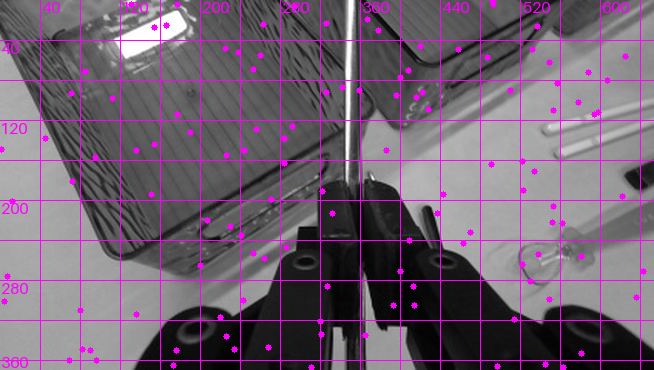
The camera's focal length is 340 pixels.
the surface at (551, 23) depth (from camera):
253 millimeters
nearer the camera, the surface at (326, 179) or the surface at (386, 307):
The surface at (386, 307)
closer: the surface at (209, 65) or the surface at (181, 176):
The surface at (181, 176)
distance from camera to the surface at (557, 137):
268 millimeters
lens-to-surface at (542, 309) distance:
219 millimeters
